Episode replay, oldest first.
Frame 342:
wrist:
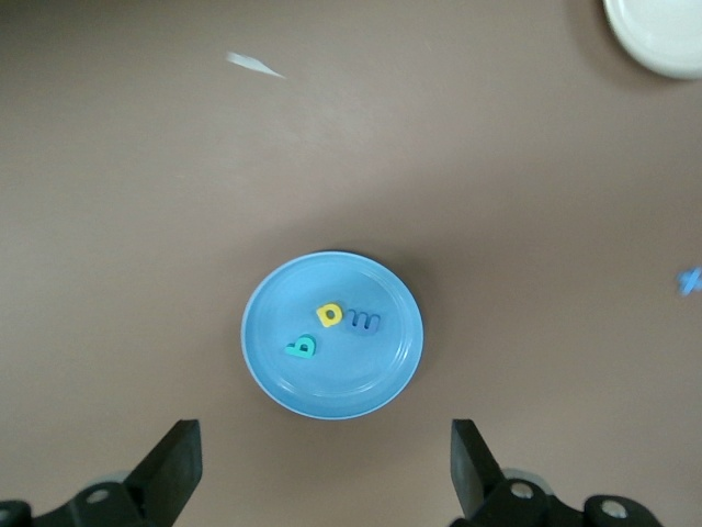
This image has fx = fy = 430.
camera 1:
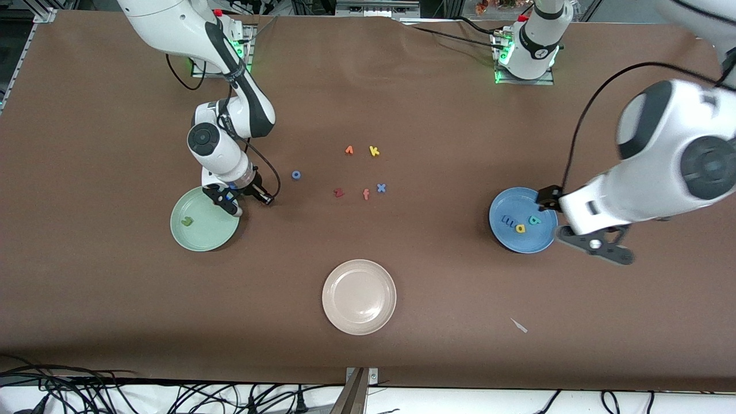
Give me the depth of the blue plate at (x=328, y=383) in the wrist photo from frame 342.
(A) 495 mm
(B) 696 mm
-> (A) 495 mm
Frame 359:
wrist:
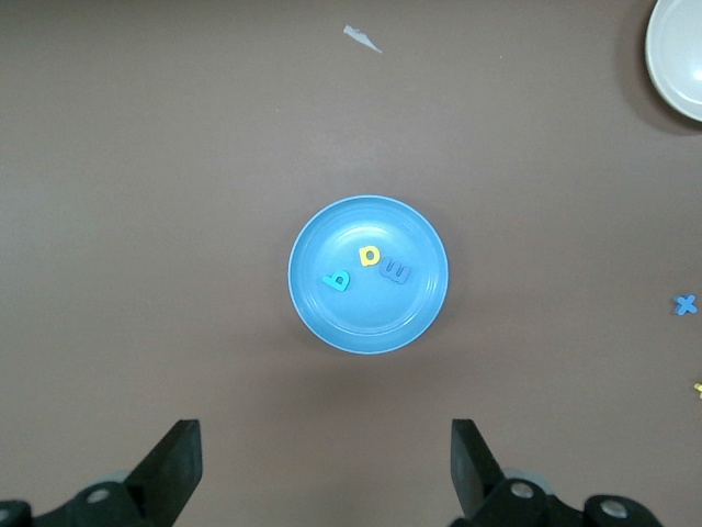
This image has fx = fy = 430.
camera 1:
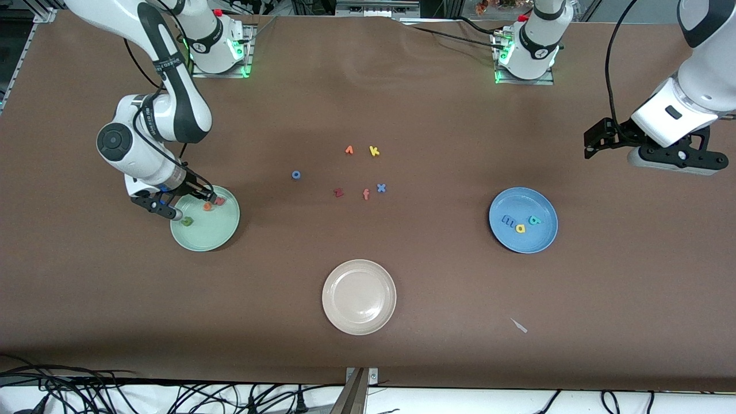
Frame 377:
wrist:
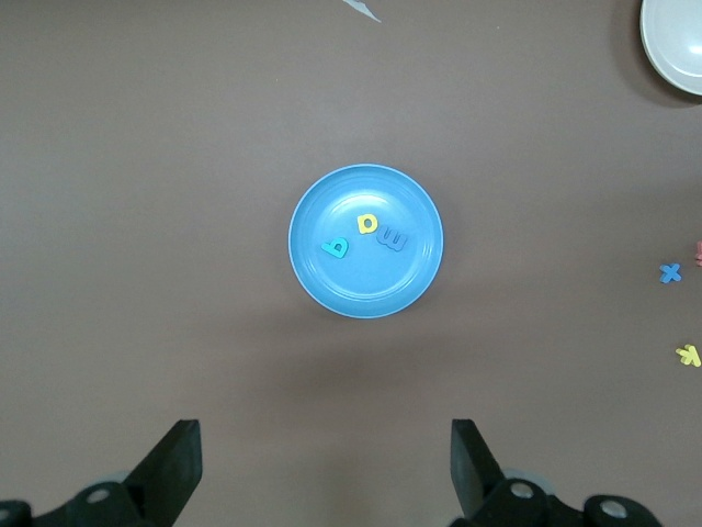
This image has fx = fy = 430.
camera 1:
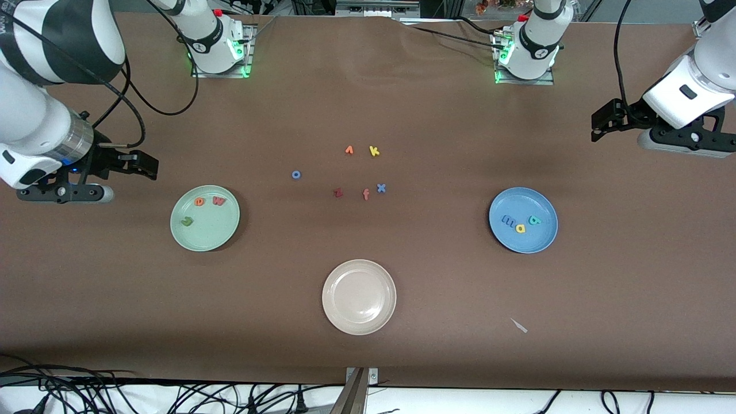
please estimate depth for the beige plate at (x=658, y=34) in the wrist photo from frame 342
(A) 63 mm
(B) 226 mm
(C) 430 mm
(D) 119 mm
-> (C) 430 mm
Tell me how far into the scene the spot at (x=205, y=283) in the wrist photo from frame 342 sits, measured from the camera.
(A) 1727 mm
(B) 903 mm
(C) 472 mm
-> (C) 472 mm
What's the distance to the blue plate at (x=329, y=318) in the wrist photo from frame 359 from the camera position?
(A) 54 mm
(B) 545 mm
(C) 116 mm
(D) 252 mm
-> (B) 545 mm
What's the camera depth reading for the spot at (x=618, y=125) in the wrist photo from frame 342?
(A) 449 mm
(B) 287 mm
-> (A) 449 mm
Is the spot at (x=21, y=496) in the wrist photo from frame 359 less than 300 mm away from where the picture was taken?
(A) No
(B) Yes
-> (A) No
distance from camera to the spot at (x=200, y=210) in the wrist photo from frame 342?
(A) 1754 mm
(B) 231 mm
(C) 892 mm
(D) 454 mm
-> (D) 454 mm
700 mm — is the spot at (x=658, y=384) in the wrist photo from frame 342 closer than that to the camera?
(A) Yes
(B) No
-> (A) Yes
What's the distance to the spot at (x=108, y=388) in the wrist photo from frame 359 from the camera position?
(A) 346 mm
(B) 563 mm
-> (B) 563 mm
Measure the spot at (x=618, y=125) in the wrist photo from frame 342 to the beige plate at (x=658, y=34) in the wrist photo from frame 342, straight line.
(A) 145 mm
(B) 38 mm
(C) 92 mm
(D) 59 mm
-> (C) 92 mm
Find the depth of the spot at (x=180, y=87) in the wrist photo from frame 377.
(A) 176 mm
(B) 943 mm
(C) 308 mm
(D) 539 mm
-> (D) 539 mm
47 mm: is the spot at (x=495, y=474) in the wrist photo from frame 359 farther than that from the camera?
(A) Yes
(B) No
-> (A) Yes
